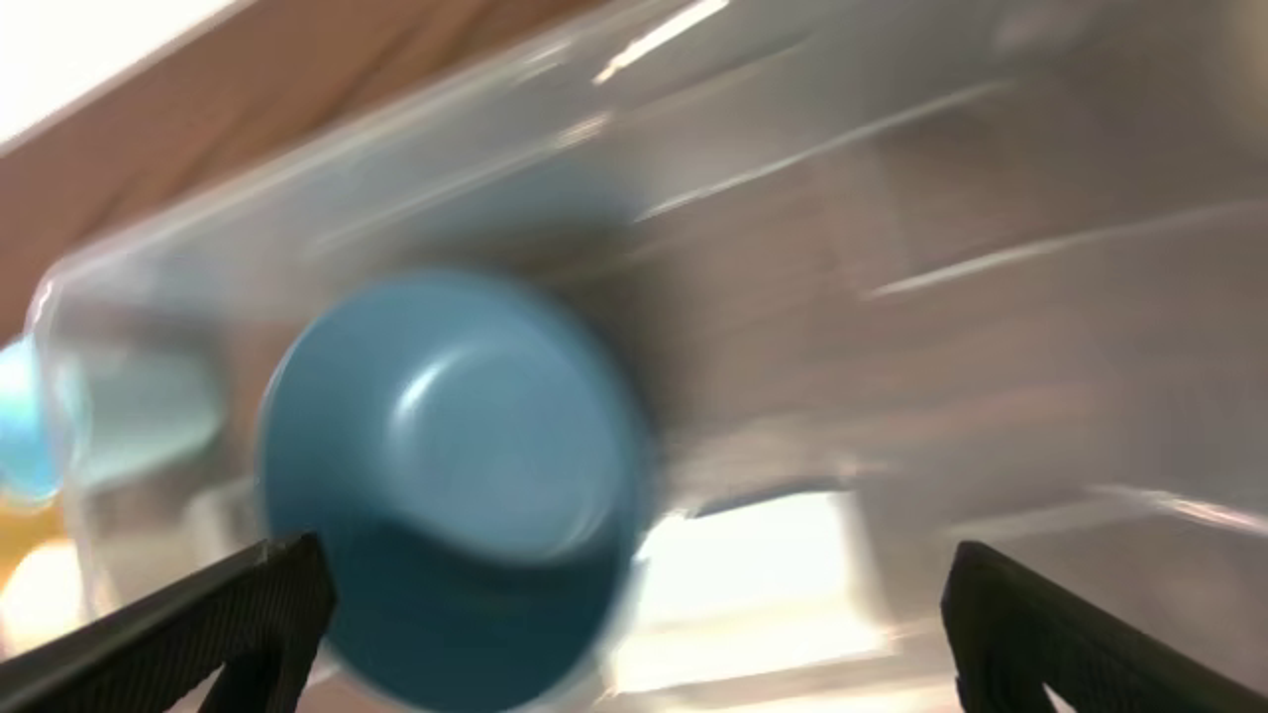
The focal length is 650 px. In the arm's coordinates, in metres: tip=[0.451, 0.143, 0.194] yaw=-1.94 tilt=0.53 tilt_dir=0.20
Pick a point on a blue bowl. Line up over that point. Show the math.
Blue bowl: at (456, 454)
Going straight down, the gripper lands at: (766, 439)
Gap right in the image ≈ -0.152 m
Gap up in the image ≈ -0.014 m
Image right, in the arm's axes = (cos(yaw), sin(yaw)) = (cos(-1.94), sin(-1.94)) = (-0.361, -0.933)
Image up, in the arm's axes = (-sin(yaw), cos(yaw)) = (0.933, -0.361)
Move = gap right × image right + gap up × image up = -0.152 × (-0.361, -0.933) + (-0.014) × (0.933, -0.361) = (0.042, 0.147) m
Target = tip + move = (0.451, 0.143) + (0.042, 0.147) = (0.493, 0.290) m
Distance to move = √(0.042² + 0.147²) = 0.153 m
Already lined up (within 0.02 m)? 0.153 ≥ 0.02, so no
